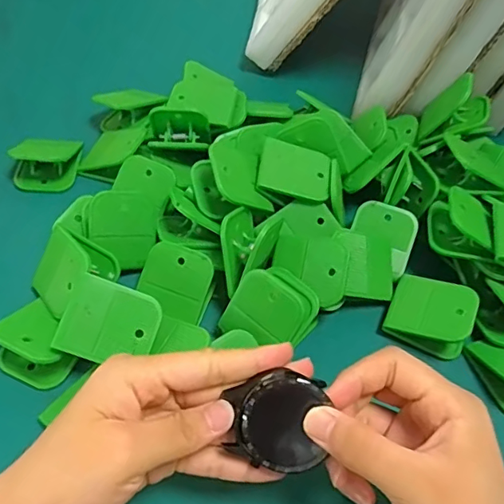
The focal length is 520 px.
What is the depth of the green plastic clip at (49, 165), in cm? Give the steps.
Endpoints: (7, 151), (81, 151)
Real size: about 6.0 cm
Apparent size = 81 - 7 = 74 px
Distance from the camera = focal length * real size / apparent size = 520 * 6.0 / 74 = 42.2 cm
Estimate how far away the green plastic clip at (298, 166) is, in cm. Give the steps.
Endpoints: (259, 161), (329, 182)
Real size: about 5.3 cm
Apparent size = sqrt((329 - 259)^2 + (182 - 161)^2) = 73 px
Distance from the camera = focal length * real size / apparent size = 520 * 5.3 / 73 = 37.8 cm
